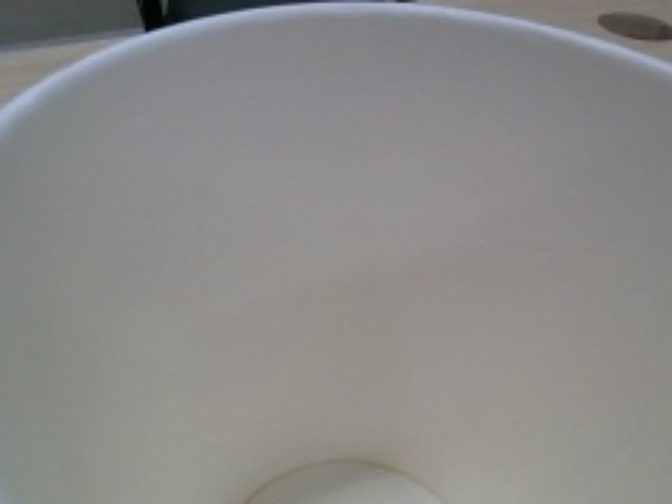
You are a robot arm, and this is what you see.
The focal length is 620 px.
[INFO] measured depth of the point at (x=522, y=297): 10.1 cm
[INFO] lens-to-point at (x=670, y=471) distance: 8.6 cm
[INFO] the point at (x=548, y=368) to the cup located at (x=351, y=289) straight line: 3.4 cm
[INFO] the cup located at (x=351, y=289) range from camera: 10.4 cm
[INFO] true distance the point at (x=499, y=417) to the point at (x=9, y=283): 8.0 cm
[INFO] depth reading for the point at (x=536, y=143): 9.3 cm
[INFO] front-most of the point at (x=9, y=283), the point at (x=311, y=445): The point at (x=9, y=283)
[INFO] depth reading for the point at (x=548, y=368): 10.1 cm
